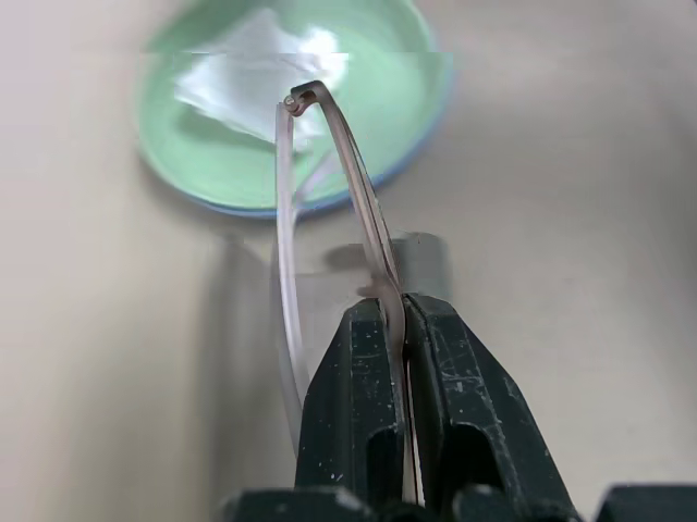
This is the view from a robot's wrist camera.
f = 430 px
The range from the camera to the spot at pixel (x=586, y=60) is 24 centimeters.
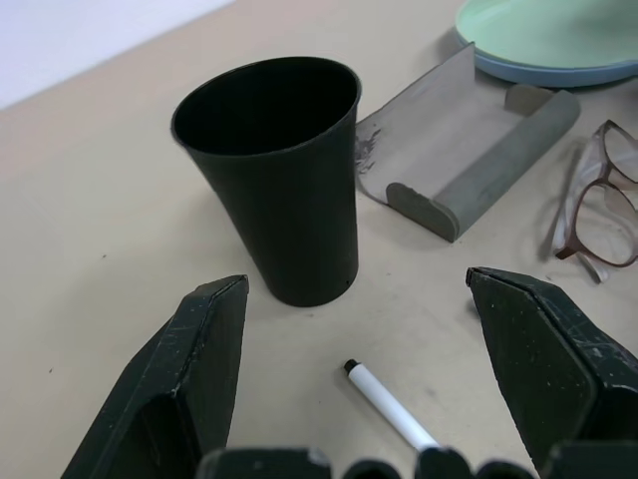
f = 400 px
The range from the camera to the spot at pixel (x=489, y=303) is 9 centimeters.
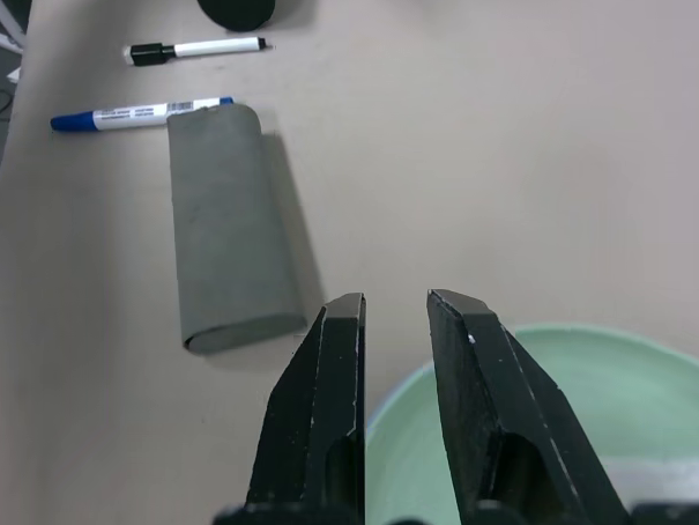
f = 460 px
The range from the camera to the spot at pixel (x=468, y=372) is 7 centimeters.
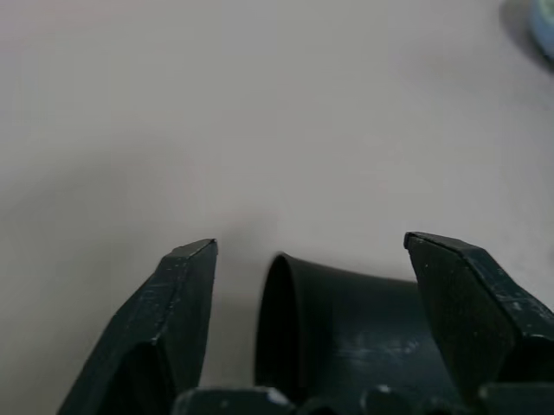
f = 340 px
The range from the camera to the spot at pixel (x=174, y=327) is 6 centimeters.
